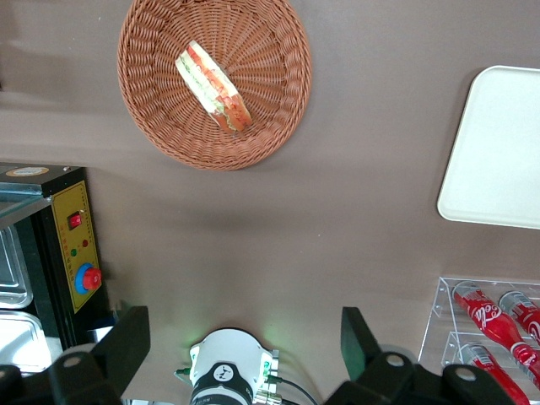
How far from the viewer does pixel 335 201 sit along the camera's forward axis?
609 millimetres

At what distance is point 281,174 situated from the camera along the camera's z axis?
0.59m

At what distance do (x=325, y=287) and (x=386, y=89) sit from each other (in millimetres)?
395

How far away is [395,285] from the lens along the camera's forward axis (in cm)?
66.8

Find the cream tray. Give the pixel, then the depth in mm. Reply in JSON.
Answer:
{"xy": [498, 153], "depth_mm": 562}

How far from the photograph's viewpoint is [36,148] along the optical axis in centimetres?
60.0

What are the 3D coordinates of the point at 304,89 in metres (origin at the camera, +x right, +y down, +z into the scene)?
(0.048, -0.177, 0.495)

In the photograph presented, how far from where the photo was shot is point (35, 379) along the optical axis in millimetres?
105

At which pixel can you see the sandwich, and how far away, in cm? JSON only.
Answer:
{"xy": [213, 87], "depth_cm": 44.3}

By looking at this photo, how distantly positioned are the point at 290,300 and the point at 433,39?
0.54m

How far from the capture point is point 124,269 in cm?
68.6

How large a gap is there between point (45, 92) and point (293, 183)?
18.09 inches

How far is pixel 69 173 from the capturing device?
563mm

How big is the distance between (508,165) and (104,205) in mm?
747

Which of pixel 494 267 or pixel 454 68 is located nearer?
pixel 454 68

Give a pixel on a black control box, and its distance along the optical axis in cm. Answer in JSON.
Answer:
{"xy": [71, 245], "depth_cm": 57.1}

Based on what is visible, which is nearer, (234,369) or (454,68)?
(454,68)

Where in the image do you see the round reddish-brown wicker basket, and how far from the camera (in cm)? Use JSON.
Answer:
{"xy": [278, 110], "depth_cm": 54.0}

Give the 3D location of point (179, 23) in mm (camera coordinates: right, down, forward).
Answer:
(-145, -286, 506)

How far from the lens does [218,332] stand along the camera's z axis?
0.71m
